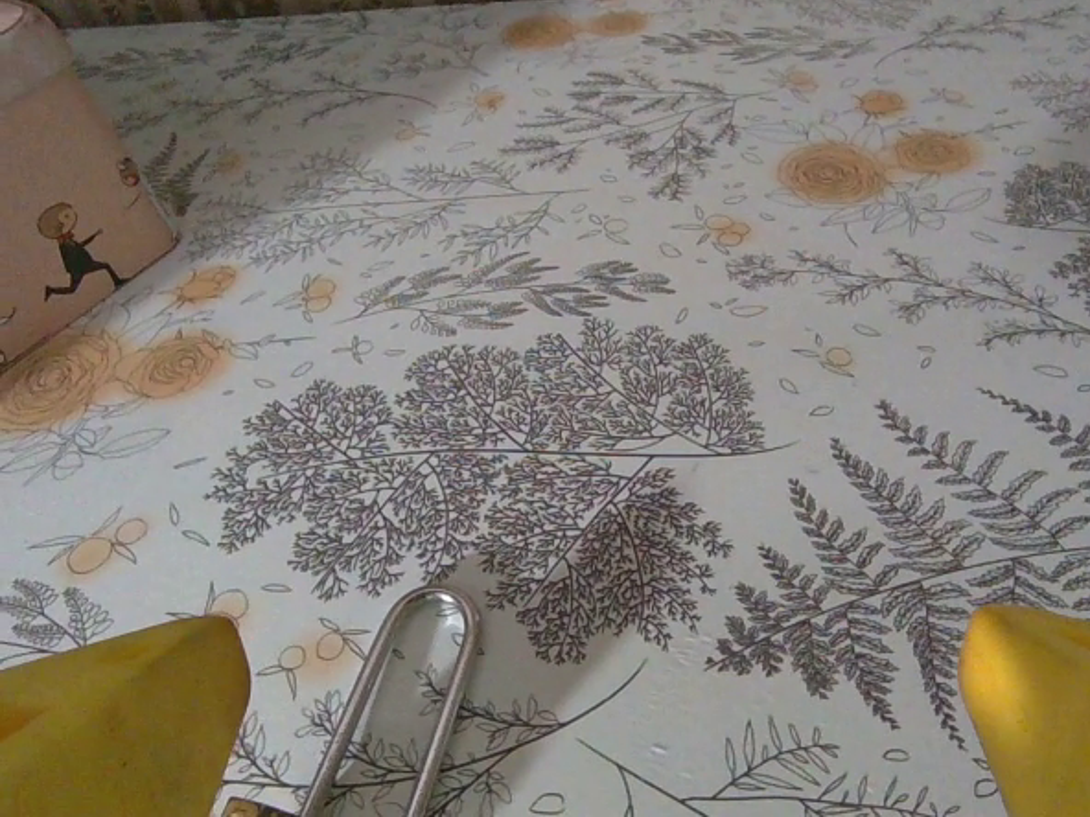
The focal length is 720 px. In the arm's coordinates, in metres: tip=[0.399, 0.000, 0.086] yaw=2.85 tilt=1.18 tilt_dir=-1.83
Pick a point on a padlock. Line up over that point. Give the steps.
Padlock: at (452, 597)
Spot straight below the gripper: (630, 784)
Error right in the image ~ -0.041 m
Error up in the image ~ 0.041 m
Image right, in the arm's axes = (cos(yaw), sin(yaw)) = (cos(2.85), sin(2.85)) = (-0.958, 0.287)
Image up, in the arm's axes = (-sin(yaw), cos(yaw)) = (-0.287, -0.958)
Move = error right * image right + error up * image up = -0.041 * (-0.958, 0.287) + 0.041 * (-0.287, -0.958) = (0.028, -0.051) m
Goal = tip + move = (0.399, 0.000) + (0.028, -0.051) = (0.427, -0.051) m
Length of the move = sqrt(0.028**2 + (-0.051)**2) = 0.058 m
Lined up already (within 0.02 m)? 0.058 >= 0.02, so no
